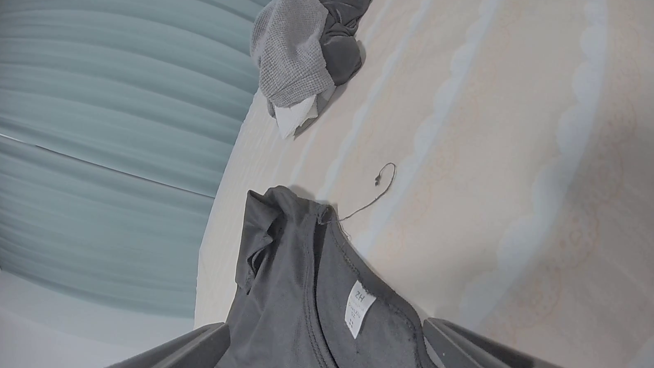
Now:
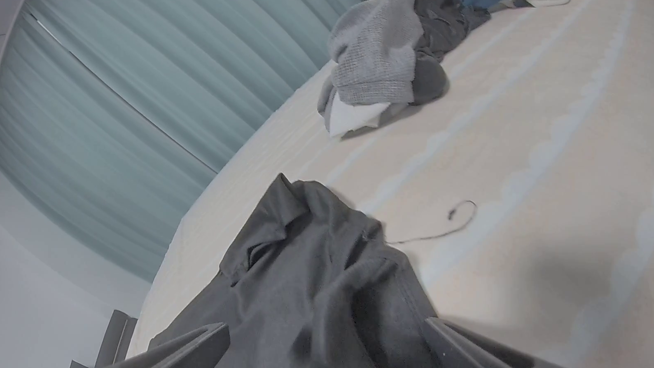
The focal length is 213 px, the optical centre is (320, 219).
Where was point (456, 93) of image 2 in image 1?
[371, 59]
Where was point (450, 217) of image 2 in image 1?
[377, 183]
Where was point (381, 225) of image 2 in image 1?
[331, 207]
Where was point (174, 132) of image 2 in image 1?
[161, 176]
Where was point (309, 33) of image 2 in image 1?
[246, 36]
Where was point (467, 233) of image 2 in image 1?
[391, 193]
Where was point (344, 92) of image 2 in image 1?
[276, 100]
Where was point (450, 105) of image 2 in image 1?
[367, 74]
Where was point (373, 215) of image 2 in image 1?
[327, 200]
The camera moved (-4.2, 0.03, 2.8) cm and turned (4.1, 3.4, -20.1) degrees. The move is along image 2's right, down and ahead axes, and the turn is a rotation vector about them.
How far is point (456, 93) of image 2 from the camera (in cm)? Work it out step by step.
Same point in image 1: (371, 59)
Lens distortion: too large to triangulate
Depth ≈ 16.7 cm
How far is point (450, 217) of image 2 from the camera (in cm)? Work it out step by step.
Same point in image 1: (377, 183)
Lens distortion: too large to triangulate
Depth ≈ 11.3 cm
